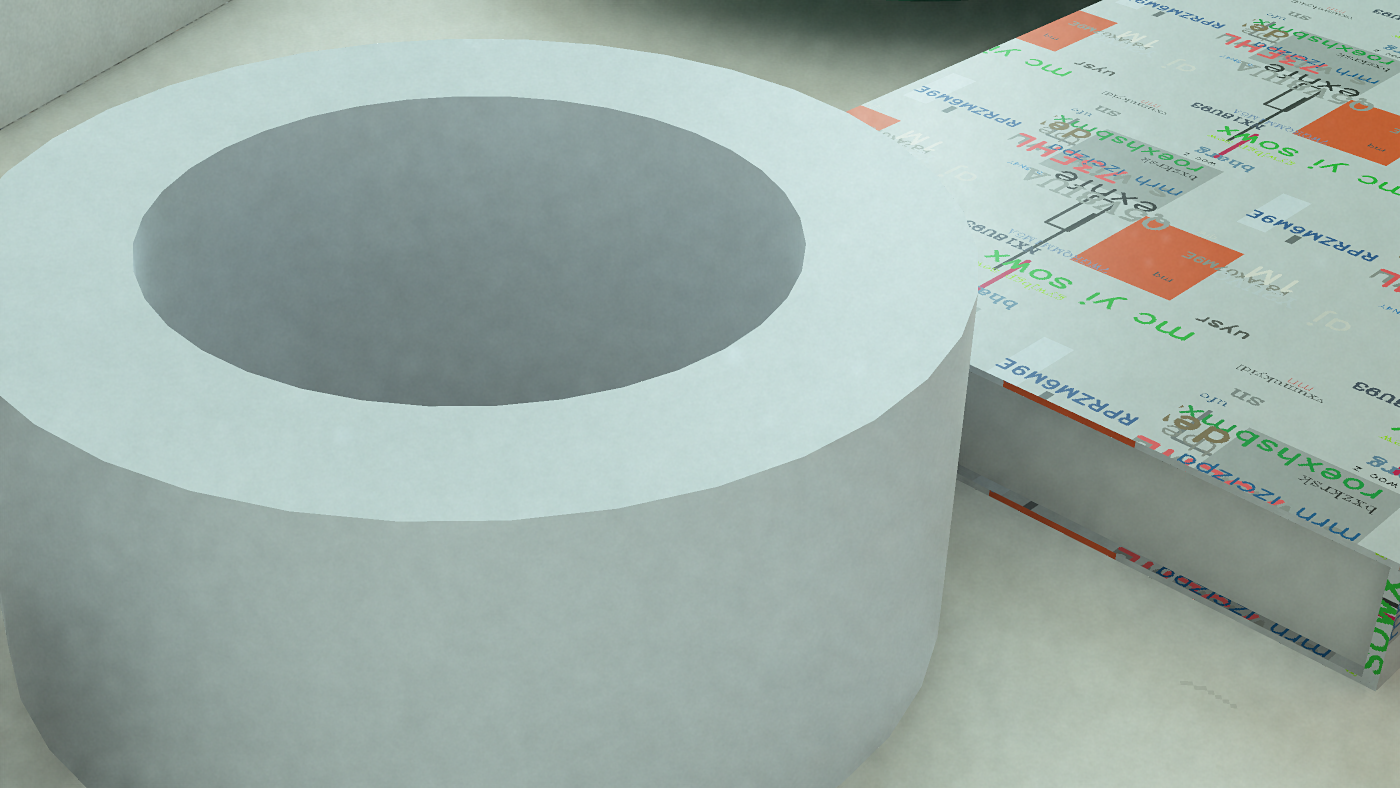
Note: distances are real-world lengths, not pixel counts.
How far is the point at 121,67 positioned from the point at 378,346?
13.9 centimetres

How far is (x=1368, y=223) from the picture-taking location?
311 mm

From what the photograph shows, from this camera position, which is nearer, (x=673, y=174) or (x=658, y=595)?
(x=658, y=595)

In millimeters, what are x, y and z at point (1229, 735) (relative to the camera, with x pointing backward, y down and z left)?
(-238, 40, -61)

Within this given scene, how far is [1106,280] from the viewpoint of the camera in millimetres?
292

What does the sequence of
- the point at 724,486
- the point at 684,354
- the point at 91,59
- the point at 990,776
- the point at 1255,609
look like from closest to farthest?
the point at 724,486 → the point at 990,776 → the point at 1255,609 → the point at 684,354 → the point at 91,59

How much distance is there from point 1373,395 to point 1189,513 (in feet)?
0.105

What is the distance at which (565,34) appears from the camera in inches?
16.25

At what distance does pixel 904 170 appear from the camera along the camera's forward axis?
0.827ft

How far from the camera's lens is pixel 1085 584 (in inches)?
10.30

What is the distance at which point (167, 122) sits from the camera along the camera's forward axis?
257 millimetres

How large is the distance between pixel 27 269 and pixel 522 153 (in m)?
0.071

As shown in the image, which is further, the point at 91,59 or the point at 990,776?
the point at 91,59

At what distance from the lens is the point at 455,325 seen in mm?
285

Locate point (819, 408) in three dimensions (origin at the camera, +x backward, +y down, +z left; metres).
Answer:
(-0.205, 0.001, -0.012)

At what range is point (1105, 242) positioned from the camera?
0.302 meters

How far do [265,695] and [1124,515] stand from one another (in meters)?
0.118

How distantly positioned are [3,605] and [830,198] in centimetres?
10.6

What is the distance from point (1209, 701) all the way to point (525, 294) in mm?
106

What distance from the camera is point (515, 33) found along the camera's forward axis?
412 mm

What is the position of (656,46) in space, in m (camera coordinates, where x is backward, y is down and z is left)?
(-0.409, -0.069, 0.009)

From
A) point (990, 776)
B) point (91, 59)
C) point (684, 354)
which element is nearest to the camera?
point (990, 776)

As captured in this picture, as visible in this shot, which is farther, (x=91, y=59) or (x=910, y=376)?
(x=91, y=59)
